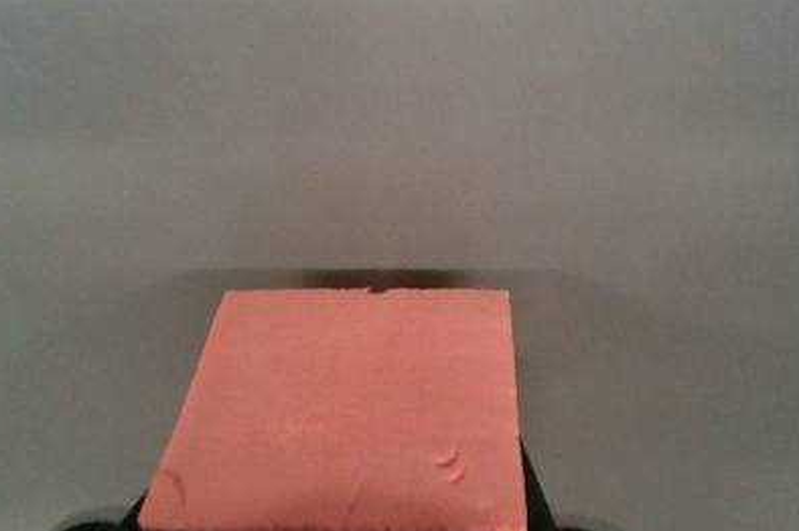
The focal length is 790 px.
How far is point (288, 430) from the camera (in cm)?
13.0
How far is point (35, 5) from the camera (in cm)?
16.3
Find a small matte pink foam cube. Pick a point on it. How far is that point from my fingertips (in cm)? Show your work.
Where the fingertips would meet: at (356, 496), depth ≈ 16.4 cm
Small matte pink foam cube: at (333, 515), depth ≈ 11.5 cm
Ahead = object depth - fingertip depth = 11.5 - 16.4 = -4.9 cm
Right of the fingertips ≈ 0.0 cm
Down from the fingertips ≈ -1.6 cm
Total distance = √(ahead² + right² + down²) = √((-4.9)² + 0.0² + (-1.6)²) = 5.2 cm
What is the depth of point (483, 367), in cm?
14.5
